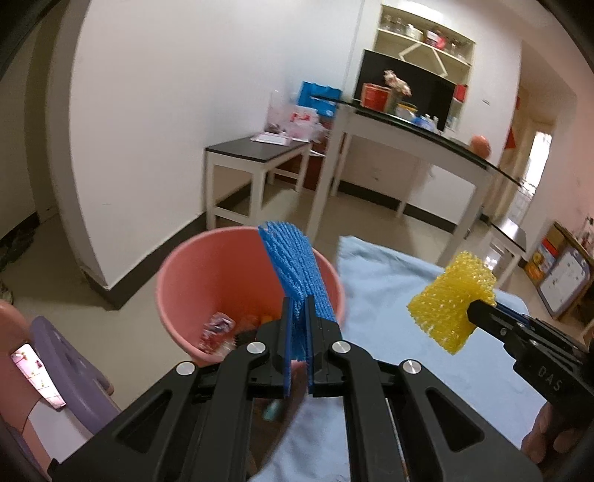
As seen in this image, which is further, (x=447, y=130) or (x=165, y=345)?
(x=447, y=130)

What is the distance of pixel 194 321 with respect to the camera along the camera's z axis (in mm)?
326

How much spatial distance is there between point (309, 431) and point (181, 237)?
100.7 centimetres

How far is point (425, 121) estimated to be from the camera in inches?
35.45

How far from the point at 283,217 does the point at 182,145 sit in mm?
796

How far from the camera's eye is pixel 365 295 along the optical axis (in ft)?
1.010

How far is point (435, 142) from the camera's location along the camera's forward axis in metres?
0.623

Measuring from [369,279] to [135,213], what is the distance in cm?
77.3

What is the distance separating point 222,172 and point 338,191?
1146 millimetres

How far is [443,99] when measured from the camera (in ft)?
3.686

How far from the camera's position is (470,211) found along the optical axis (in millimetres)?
702

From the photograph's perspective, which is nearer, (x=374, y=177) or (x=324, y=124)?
(x=324, y=124)

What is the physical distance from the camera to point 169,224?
2.854ft

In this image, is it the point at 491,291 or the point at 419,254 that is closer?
the point at 491,291

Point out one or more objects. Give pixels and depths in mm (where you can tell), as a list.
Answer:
- cloth-covered table (390, 297): 324 mm
- low white bench (256, 156): 930 mm
- purple stool (71, 363)
- blue foam fruit net (293, 267)
- yellow net (451, 300)
- pink trash bucket (208, 274): 335 mm

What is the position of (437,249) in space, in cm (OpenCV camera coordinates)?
(108.5, 4.3, 155.0)

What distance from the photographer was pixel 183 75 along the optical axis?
584mm

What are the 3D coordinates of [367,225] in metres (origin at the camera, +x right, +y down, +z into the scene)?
(0.494, -0.128, 1.581)
